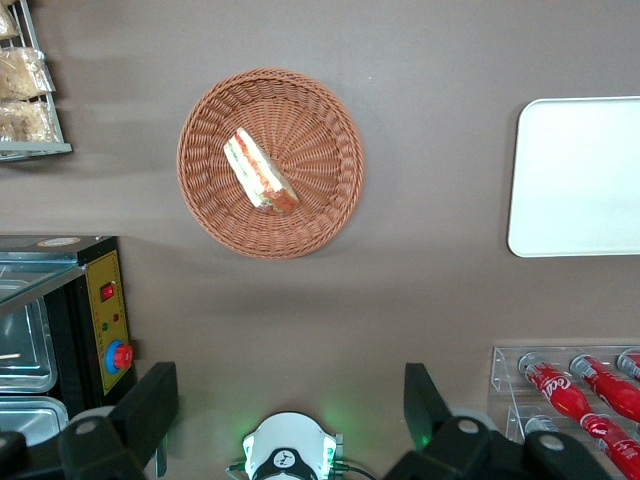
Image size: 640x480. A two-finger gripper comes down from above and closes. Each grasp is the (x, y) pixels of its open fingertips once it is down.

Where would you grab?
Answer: [[241, 193], [275, 163]]

